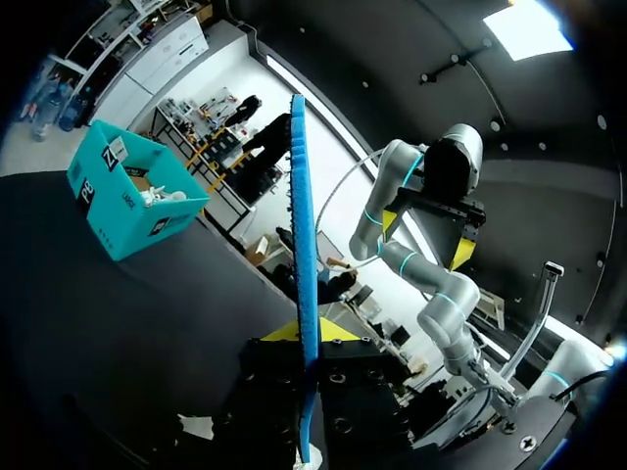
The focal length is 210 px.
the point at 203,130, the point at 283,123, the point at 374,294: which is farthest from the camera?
the point at 374,294

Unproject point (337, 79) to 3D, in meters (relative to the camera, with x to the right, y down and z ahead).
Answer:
(0.417, -2.597, 2.595)

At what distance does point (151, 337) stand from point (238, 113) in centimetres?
265.3

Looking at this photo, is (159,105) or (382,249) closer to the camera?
(382,249)

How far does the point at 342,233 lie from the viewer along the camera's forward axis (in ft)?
11.558

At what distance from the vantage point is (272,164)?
2.205 metres

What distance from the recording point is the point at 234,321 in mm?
523

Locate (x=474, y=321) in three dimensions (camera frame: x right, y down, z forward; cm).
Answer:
(365.4, 183.2, 329.8)

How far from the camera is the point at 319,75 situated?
2531 mm

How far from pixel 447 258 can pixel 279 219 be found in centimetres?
340.2

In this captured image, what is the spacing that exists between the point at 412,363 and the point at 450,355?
3.989 metres

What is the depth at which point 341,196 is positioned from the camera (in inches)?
133.58

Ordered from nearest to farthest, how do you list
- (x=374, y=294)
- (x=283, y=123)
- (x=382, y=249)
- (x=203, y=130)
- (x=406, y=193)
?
1. (x=406, y=193)
2. (x=382, y=249)
3. (x=283, y=123)
4. (x=203, y=130)
5. (x=374, y=294)

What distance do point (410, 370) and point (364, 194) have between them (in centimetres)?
356.8

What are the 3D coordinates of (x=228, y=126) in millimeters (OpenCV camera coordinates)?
(-1049, -1432, 2183)

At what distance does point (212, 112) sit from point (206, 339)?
11.789 feet

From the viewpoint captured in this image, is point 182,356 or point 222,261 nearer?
point 182,356

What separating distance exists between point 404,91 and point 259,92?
231.4cm

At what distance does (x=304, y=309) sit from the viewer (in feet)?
0.207

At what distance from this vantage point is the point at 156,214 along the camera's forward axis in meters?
0.328

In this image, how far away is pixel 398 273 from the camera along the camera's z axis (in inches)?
25.17

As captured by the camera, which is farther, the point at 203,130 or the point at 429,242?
the point at 429,242

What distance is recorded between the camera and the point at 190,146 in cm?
229.9
